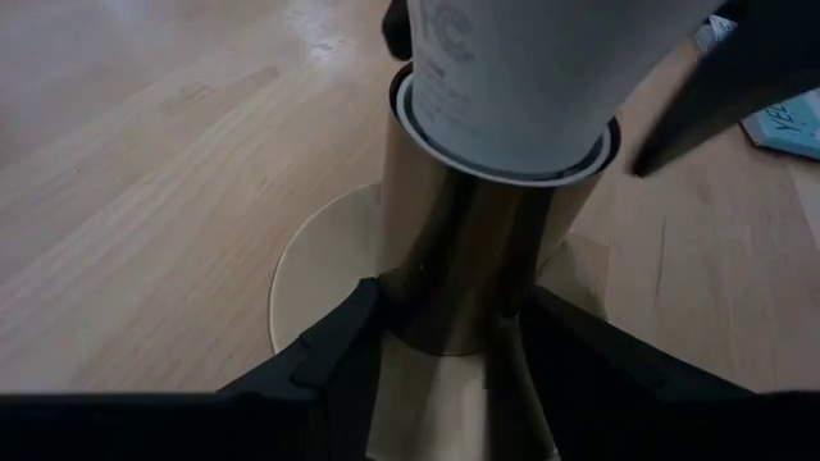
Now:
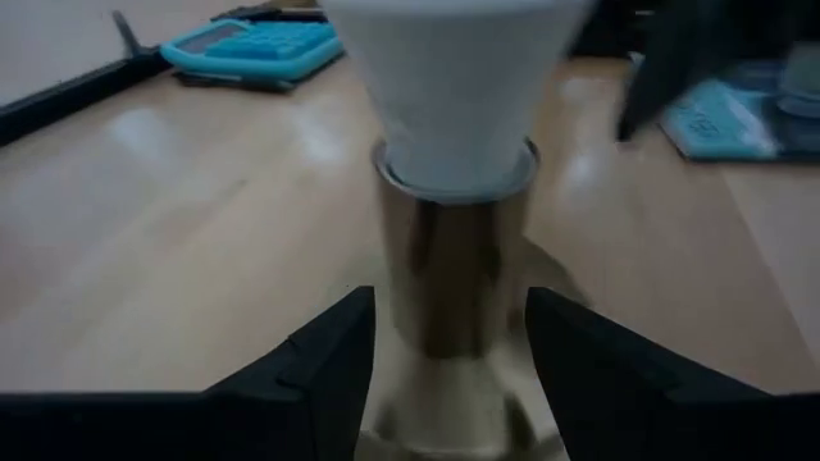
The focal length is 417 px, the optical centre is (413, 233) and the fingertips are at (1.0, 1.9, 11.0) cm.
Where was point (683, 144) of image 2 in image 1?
[757, 133]
